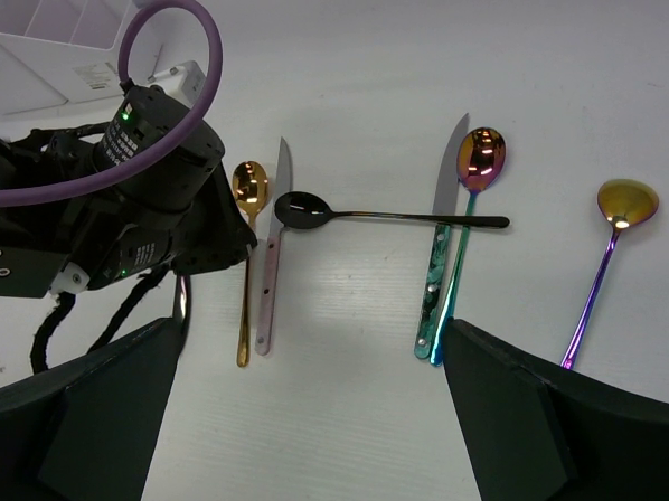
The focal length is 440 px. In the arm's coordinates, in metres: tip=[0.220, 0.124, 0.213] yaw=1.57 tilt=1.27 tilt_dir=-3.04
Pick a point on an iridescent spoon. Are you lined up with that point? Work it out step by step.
Iridescent spoon: at (628, 201)
Where the gripper would land if it went straight down: (403, 397)
Error right in the image ≈ 0.177 m
Error up in the image ≈ 0.130 m
Image right, in the arm's axes = (cos(yaw), sin(yaw)) = (cos(1.57), sin(1.57)) = (0.001, 1.000)
Image up, in the arm's axes = (-sin(yaw), cos(yaw)) = (-1.000, 0.001)
Move = error right × image right + error up × image up = 0.177 × (0.001, 1.000) + 0.130 × (-1.000, 0.001) = (-0.130, 0.177) m
New position = tip + move = (0.220, 0.124) + (-0.130, 0.177) = (0.090, 0.301) m
Distance to move = √((-0.130)² + 0.177²) = 0.220 m
Lined up (within 0.02 m)? 0.220 ≥ 0.02, so no
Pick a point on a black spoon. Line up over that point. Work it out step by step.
Black spoon: at (300, 209)
Where the gripper would land if it went straight down: (403, 397)
Error right in the image ≈ -0.080 m
Error up in the image ≈ 0.172 m
Image right, in the arm's axes = (cos(yaw), sin(yaw)) = (cos(1.57), sin(1.57)) = (0.001, 1.000)
Image up, in the arm's axes = (-sin(yaw), cos(yaw)) = (-1.000, 0.001)
Move = error right × image right + error up × image up = -0.080 × (0.001, 1.000) + 0.172 × (-1.000, 0.001) = (-0.172, -0.080) m
New position = tip + move = (0.220, 0.124) + (-0.172, -0.080) = (0.048, 0.044) m
Distance to move = √((-0.172)² + (-0.080)²) = 0.190 m
Already lined up (within 0.02 m)? 0.190 ≥ 0.02, so no
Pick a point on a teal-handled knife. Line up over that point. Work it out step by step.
Teal-handled knife: at (449, 185)
Where the gripper would land if it went straight down: (403, 397)
Error right in the image ≈ 0.055 m
Error up in the image ≈ 0.180 m
Image right, in the arm's axes = (cos(yaw), sin(yaw)) = (cos(1.57), sin(1.57)) = (0.001, 1.000)
Image up, in the arm's axes = (-sin(yaw), cos(yaw)) = (-1.000, 0.001)
Move = error right × image right + error up × image up = 0.055 × (0.001, 1.000) + 0.180 × (-1.000, 0.001) = (-0.180, 0.055) m
New position = tip + move = (0.220, 0.124) + (-0.180, 0.055) = (0.040, 0.179) m
Distance to move = √((-0.180)² + 0.055²) = 0.188 m
Already lined up (within 0.02 m)? 0.188 ≥ 0.02, so no
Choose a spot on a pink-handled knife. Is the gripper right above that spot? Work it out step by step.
Pink-handled knife: at (282, 185)
Where the gripper would land if it went straight down: (403, 397)
Error right in the image ≈ -0.105 m
Error up in the image ≈ 0.214 m
Image right, in the arm's axes = (cos(yaw), sin(yaw)) = (cos(1.57), sin(1.57)) = (0.001, 1.000)
Image up, in the arm's axes = (-sin(yaw), cos(yaw)) = (-1.000, 0.001)
Move = error right × image right + error up × image up = -0.105 × (0.001, 1.000) + 0.214 × (-1.000, 0.001) = (-0.214, -0.105) m
New position = tip + move = (0.220, 0.124) + (-0.214, -0.105) = (0.006, 0.019) m
Distance to move = √((-0.214)² + (-0.105)²) = 0.238 m
Lined up (within 0.02 m)? 0.238 ≥ 0.02, so no
